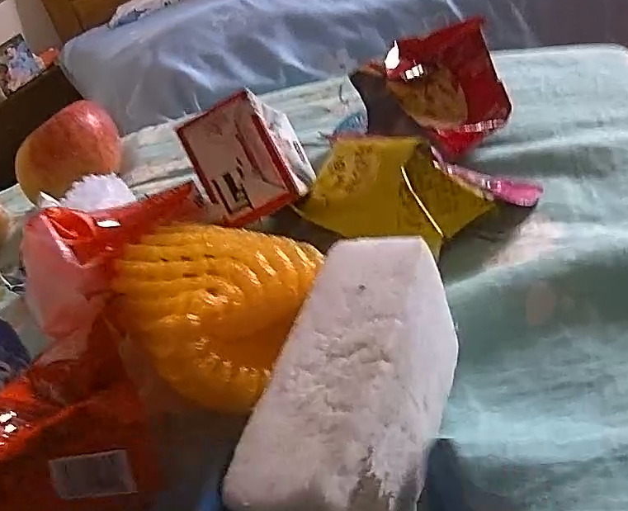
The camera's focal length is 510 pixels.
Question: Tell me which of the point at (0, 260) and the point at (406, 219) is more distant from the lens.
Answer: The point at (0, 260) sits farther back.

Question: How far is the point at (271, 9) from me, looking through this camera?
Answer: Roughly 0.548 metres from the viewpoint.

Question: What distance separates the point at (382, 494) from the point at (34, 26)?
Answer: Straight line: 2.603 metres.

Question: Which sits further from the lens, the point at (382, 494) or the point at (147, 242)?
Answer: The point at (147, 242), it's more distant.

Question: distance camera the point at (321, 305)
Answer: It's roughly 0.120 metres from the lens.

Question: Quick one: depth of the point at (34, 26)?
Answer: Looks like 1.991 metres.

